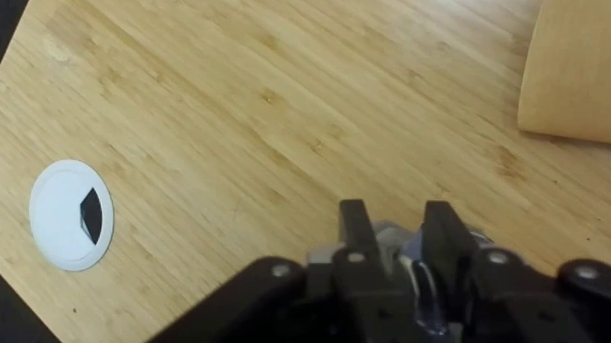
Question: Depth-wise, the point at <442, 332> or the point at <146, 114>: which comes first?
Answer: the point at <442, 332>

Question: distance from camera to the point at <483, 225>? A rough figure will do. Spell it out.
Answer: thirty-one centimetres

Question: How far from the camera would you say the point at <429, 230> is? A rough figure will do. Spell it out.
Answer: seventeen centimetres

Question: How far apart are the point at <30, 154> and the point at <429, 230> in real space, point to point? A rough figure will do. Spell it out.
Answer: thirty-nine centimetres

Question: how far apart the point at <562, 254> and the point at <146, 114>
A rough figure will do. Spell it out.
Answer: thirty centimetres

